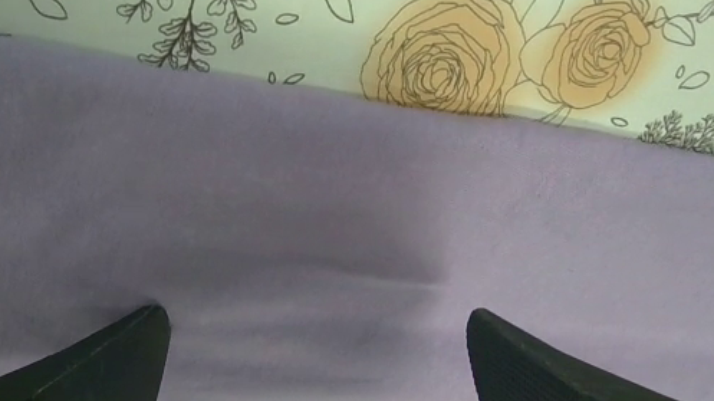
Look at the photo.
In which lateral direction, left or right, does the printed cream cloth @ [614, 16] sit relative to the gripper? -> Right.
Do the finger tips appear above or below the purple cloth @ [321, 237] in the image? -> Below.
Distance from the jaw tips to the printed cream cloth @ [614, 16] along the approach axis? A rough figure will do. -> 5 cm.
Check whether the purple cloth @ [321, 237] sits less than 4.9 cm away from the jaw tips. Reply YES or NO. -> YES.
